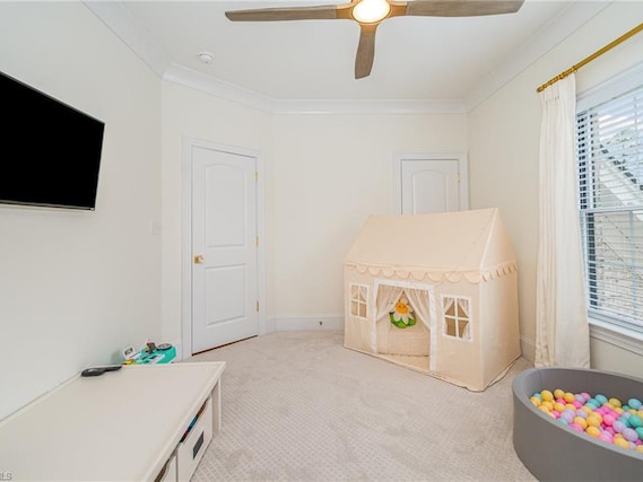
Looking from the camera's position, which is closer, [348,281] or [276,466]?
[276,466]

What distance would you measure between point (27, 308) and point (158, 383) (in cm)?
70

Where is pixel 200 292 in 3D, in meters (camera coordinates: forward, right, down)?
(2.84, -1.18, 0.51)

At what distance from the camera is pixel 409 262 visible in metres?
2.38

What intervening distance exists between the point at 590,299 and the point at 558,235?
0.53 m

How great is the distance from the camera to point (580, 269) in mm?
1962

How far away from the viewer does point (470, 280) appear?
2.03 metres

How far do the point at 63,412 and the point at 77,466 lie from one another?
443 millimetres

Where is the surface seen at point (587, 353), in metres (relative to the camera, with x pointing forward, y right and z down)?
(1.93, 1.78, 0.76)

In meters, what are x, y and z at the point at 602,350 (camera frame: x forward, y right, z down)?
(1.89, 1.85, 0.72)

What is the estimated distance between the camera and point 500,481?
1.29m

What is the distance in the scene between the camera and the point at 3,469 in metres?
1.02

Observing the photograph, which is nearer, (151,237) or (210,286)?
(151,237)

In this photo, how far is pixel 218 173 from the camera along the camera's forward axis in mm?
2979

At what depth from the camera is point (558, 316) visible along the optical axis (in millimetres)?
2000

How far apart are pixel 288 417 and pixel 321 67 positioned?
2852mm

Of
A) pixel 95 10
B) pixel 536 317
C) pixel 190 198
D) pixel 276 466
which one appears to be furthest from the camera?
pixel 190 198

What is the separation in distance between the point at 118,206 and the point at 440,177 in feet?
10.6

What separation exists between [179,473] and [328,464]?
0.67m

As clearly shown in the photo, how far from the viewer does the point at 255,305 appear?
10.7ft

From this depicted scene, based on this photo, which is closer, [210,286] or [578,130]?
[578,130]

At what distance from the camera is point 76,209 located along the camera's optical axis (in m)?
1.60

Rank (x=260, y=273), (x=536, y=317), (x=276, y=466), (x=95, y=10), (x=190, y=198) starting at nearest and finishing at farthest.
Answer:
1. (x=276, y=466)
2. (x=95, y=10)
3. (x=536, y=317)
4. (x=190, y=198)
5. (x=260, y=273)
